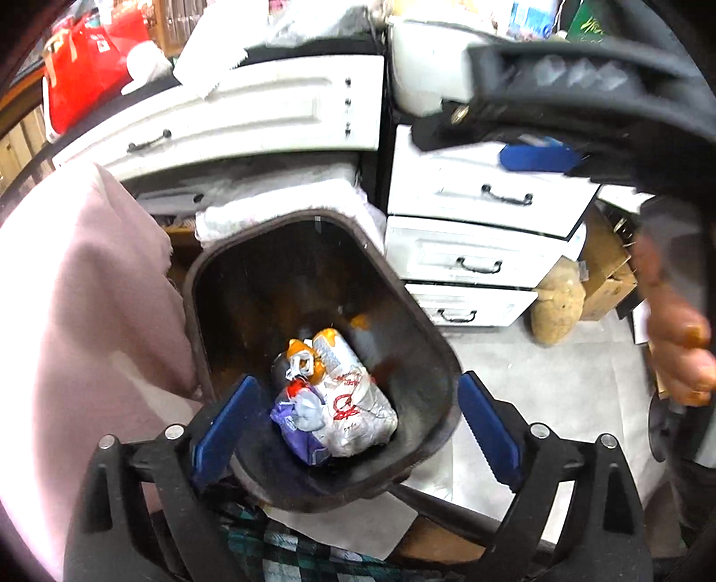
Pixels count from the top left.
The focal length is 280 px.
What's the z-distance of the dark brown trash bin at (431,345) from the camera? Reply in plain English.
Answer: Approximately 9.4 inches.
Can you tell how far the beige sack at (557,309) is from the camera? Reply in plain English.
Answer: It's 26.7 inches away.
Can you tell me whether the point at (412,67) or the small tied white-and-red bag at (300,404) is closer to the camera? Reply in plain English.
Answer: The point at (412,67) is closer.
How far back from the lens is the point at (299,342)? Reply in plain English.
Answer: Somewhere near 19.9 inches.
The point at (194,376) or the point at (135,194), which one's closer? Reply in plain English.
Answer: Should be the point at (194,376).
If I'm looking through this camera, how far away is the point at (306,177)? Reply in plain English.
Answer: Maybe 18.1 inches.
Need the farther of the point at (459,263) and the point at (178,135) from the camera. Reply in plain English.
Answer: The point at (459,263), it's more distant.
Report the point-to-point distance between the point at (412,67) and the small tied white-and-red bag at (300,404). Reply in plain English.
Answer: Close to 18.8 inches.
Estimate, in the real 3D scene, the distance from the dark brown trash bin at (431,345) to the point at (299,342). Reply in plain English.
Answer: 12.7 inches
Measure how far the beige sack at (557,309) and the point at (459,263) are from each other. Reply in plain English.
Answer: Somewhere around 16.5 inches.
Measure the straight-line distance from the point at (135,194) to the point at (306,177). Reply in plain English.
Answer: Roughly 21.4 inches.
